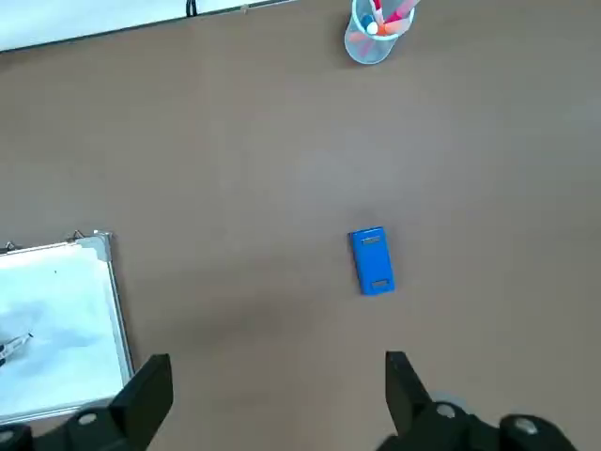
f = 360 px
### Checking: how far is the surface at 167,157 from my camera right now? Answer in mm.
Roughly 616 millimetres from the viewpoint.

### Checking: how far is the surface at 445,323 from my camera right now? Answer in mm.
Roughly 634 millimetres from the viewpoint.

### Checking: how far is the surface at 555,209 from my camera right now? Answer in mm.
Roughly 624 millimetres from the viewpoint.

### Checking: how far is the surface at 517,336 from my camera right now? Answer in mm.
Roughly 636 millimetres from the viewpoint.

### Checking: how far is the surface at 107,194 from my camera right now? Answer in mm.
Roughly 618 millimetres from the viewpoint.

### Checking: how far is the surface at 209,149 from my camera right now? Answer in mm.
Roughly 616 millimetres from the viewpoint.

